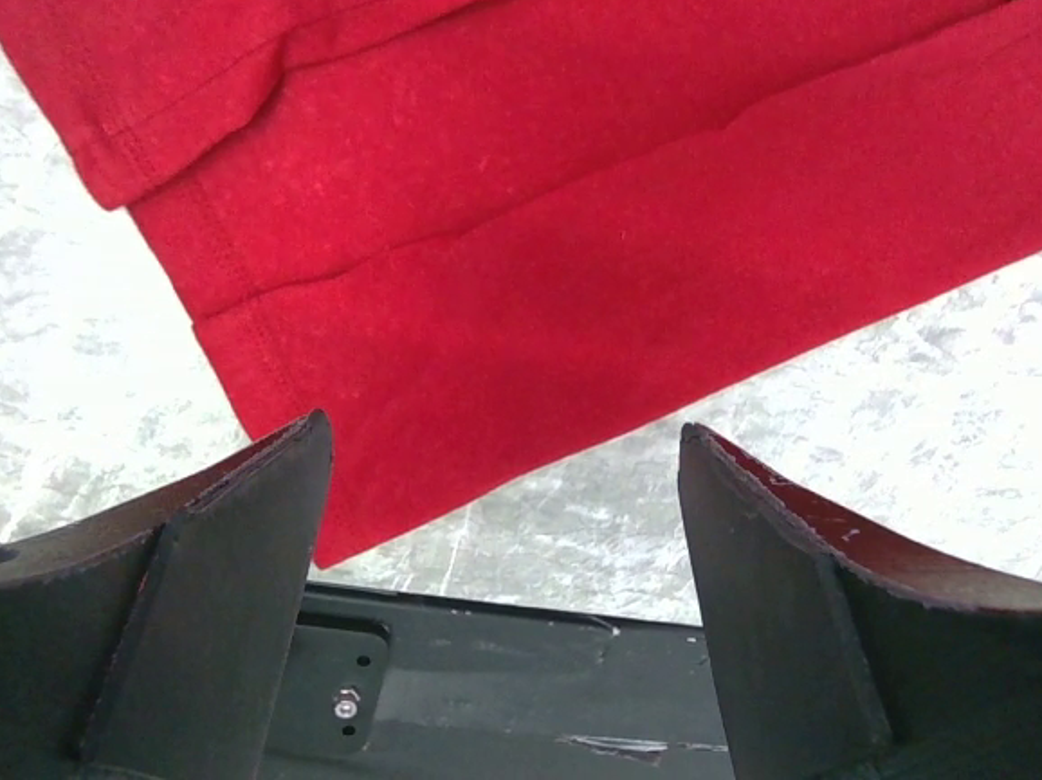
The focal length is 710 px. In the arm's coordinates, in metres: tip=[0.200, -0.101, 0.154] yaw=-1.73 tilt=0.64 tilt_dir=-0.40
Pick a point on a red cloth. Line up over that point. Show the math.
Red cloth: pixel (484, 186)
Spot straight below the gripper: (457, 305)
Offset right in the picture ≈ 0.012 m
Offset up in the picture ≈ 0.046 m
Picture right, in the arm's axes = (cos(yaw), sin(yaw)) = (cos(-1.73), sin(-1.73)) = (-0.159, -0.987)
Picture up, in the arm's axes = (-sin(yaw), cos(yaw)) = (0.987, -0.159)
Move = offset right × picture right + offset up × picture up = 0.012 × (-0.159, -0.987) + 0.046 × (0.987, -0.159) = (0.043, -0.019) m
Target = tip + move = (0.200, -0.101) + (0.043, -0.019) = (0.243, -0.120) m
Length of the move = √(0.043² + (-0.019)²) = 0.047 m
Already lined up (within 0.02 m)? 0.047 ≥ 0.02, so no
